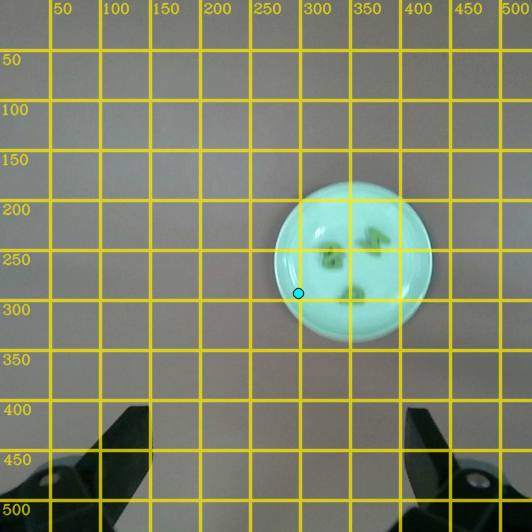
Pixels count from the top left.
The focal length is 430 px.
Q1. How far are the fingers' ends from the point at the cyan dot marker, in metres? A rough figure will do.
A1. It's 0.41m.

